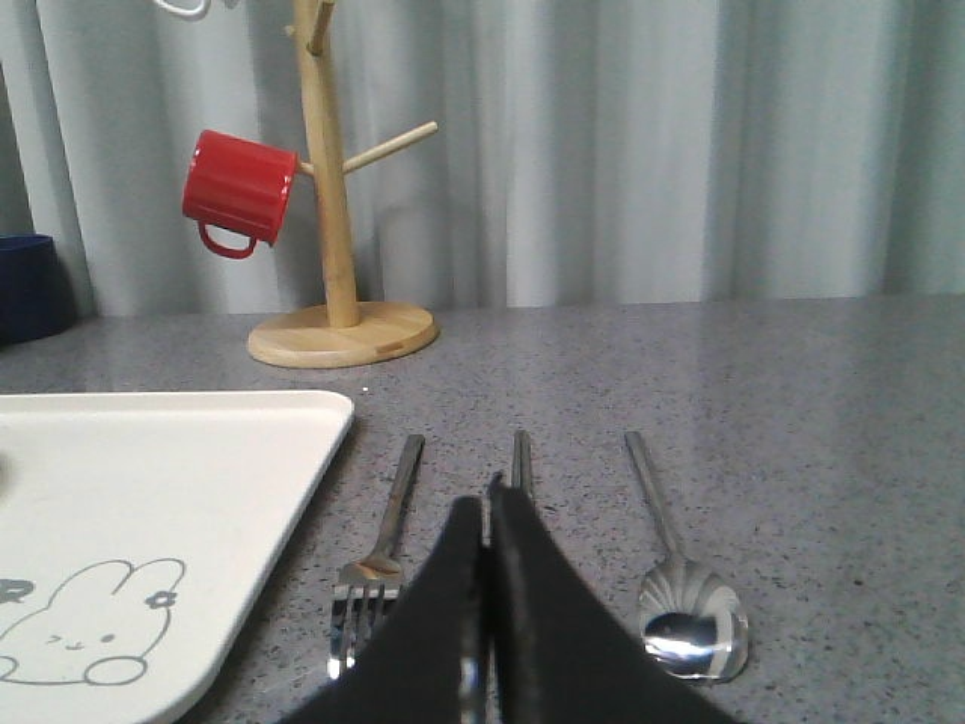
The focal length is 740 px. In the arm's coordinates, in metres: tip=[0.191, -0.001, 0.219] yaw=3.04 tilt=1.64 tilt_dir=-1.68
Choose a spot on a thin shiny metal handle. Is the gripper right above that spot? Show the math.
Thin shiny metal handle: at (641, 459)
Spot straight below the gripper: below the image
Error right in the image ≈ 0.073 m
Error up in the image ≈ 0.246 m
Image right, in the arm's axes = (cos(yaw), sin(yaw)) = (cos(3.04), sin(3.04)) = (-0.995, 0.101)
Image up, in the arm's axes = (-sin(yaw), cos(yaw)) = (-0.101, -0.995)
Move = error right × image right + error up × image up = 0.073 × (-0.995, 0.101) + 0.246 × (-0.101, -0.995) = (-0.097, -0.237) m
Target = tip + move = (0.191, -0.001) + (-0.097, -0.237) = (0.094, -0.238) m
Distance to move = √((-0.097)² + (-0.237)²) = 0.256 m
Lined up (within 0.02 m)? 0.256 ≥ 0.02, so no
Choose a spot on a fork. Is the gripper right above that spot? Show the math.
Fork: at (370, 584)
Spot straight below the gripper: below the image
Error right in the image ≈ -0.047 m
Error up in the image ≈ 0.126 m
Image right, in the arm's axes = (cos(yaw), sin(yaw)) = (cos(3.04), sin(3.04)) = (-0.995, 0.101)
Image up, in the arm's axes = (-sin(yaw), cos(yaw)) = (-0.101, -0.995)
Move = error right × image right + error up × image up = -0.047 × (-0.995, 0.101) + 0.126 × (-0.101, -0.995) = (0.034, -0.130) m
Target = tip + move = (0.191, -0.001) + (0.034, -0.130) = (0.225, -0.131) m
Distance to move = √(0.034² + (-0.130)²) = 0.134 m
Lined up (within 0.02 m)? 0.134 ≥ 0.02, so no
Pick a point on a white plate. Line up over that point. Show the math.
White plate: at (153, 506)
Spot straight below the gripper: below the image
Error right in the image ≈ -0.165 m
Error up in the image ≈ 0.215 m
Image right, in the arm's axes = (cos(yaw), sin(yaw)) = (cos(3.04), sin(3.04)) = (-0.995, 0.101)
Image up, in the arm's axes = (-sin(yaw), cos(yaw)) = (-0.101, -0.995)
Move = error right × image right + error up × image up = -0.165 × (-0.995, 0.101) + 0.215 × (-0.101, -0.995) = (0.142, -0.231) m
Target = tip + move = (0.191, -0.001) + (0.142, -0.231) = (0.333, -0.232) m
Distance to move = √(0.142² + (-0.231)²) = 0.271 m
Already lined up (within 0.02 m)? 0.271 ≥ 0.02, so no
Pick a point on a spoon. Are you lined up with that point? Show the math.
Spoon: at (691, 614)
Spot straight below the gripper: below the image
Error right in the image ≈ 0.063 m
Error up in the image ≈ 0.118 m
Image right, in the arm's axes = (cos(yaw), sin(yaw)) = (cos(3.04), sin(3.04)) = (-0.995, 0.101)
Image up, in the arm's axes = (-sin(yaw), cos(yaw)) = (-0.101, -0.995)
Move = error right × image right + error up × image up = 0.063 × (-0.995, 0.101) + 0.118 × (-0.101, -0.995) = (-0.075, -0.111) m
Target = tip + move = (0.191, -0.001) + (-0.075, -0.111) = (0.116, -0.112) m
Distance to move = √((-0.075)² + (-0.111)²) = 0.134 m
Lined up (within 0.02 m)? 0.134 ≥ 0.02, so no
